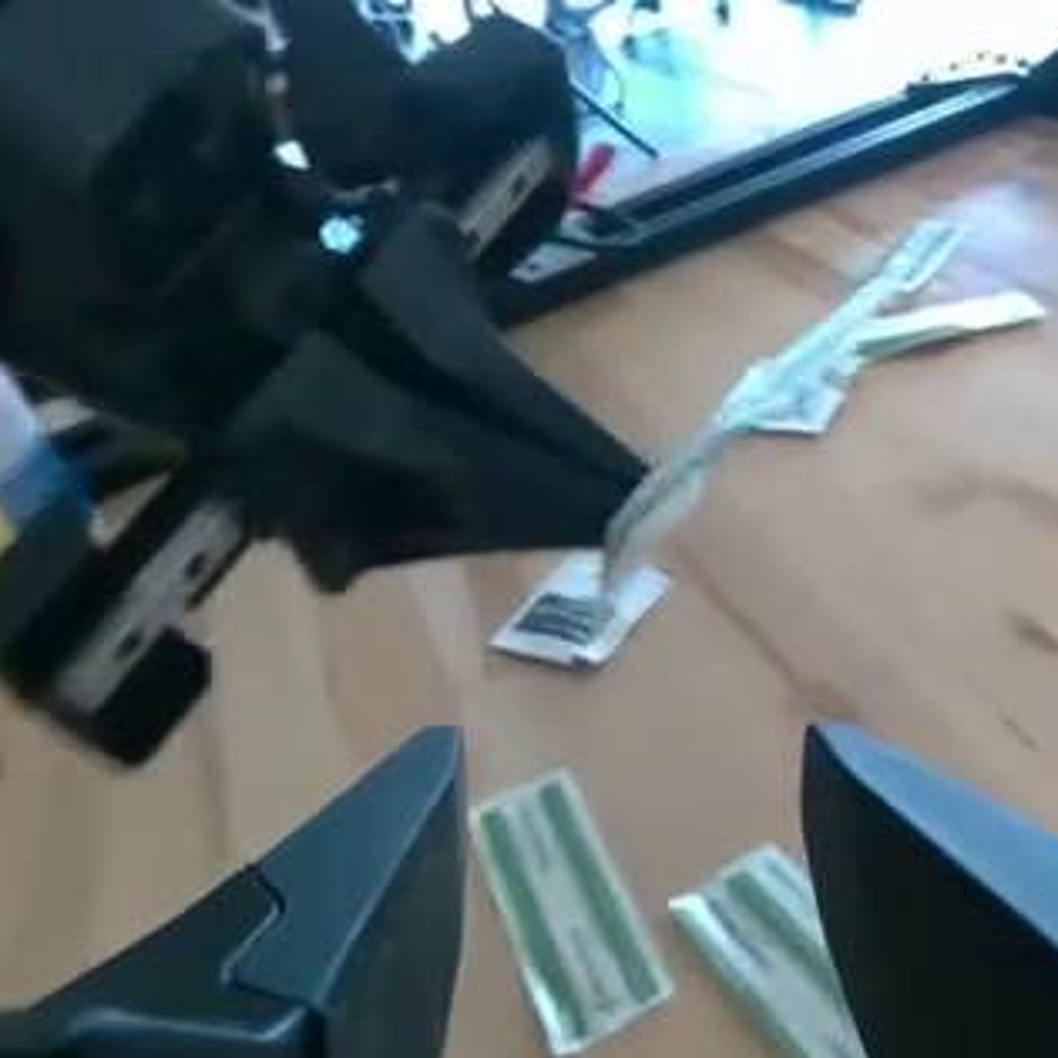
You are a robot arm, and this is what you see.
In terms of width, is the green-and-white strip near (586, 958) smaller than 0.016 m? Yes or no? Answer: no
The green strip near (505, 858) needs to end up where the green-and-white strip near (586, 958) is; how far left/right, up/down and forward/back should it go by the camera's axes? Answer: 0.023 m right / 0.019 m down / 0.035 m back
